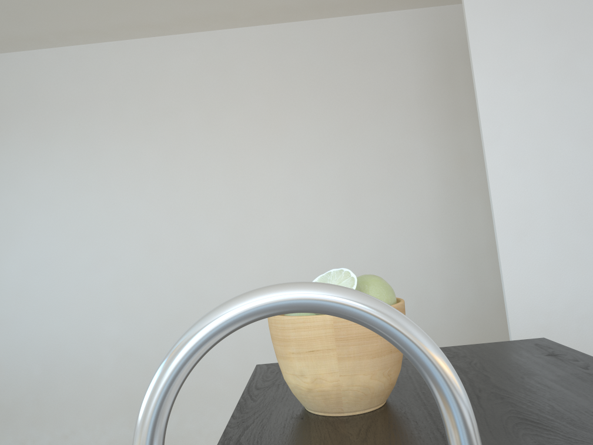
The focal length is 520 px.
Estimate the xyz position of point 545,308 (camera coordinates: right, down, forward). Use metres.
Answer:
(0.92, 0.32, 1.96)

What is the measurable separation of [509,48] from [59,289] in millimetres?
2962

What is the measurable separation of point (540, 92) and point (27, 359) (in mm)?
3299

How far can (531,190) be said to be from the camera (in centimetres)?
198

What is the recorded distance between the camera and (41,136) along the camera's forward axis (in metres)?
3.44

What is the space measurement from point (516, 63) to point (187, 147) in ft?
6.95

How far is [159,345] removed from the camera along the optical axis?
11.0 ft

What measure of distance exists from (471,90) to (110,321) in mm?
2770

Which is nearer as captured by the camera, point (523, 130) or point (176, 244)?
point (523, 130)

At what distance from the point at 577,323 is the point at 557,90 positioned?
89 cm

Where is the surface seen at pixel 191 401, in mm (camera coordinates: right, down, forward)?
(-654, 1113, 3326)

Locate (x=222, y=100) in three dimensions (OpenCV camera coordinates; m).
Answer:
(-0.49, -0.81, 3.42)

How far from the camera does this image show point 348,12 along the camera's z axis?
132 inches

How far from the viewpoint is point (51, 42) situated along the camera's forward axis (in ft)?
11.1

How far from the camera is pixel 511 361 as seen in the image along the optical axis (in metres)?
0.93

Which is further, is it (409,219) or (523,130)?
(409,219)

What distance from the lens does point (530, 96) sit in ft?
6.55

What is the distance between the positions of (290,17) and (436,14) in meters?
0.98

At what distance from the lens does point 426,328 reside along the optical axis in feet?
10.8

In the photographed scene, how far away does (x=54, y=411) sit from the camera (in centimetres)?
335

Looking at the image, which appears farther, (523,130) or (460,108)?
(460,108)
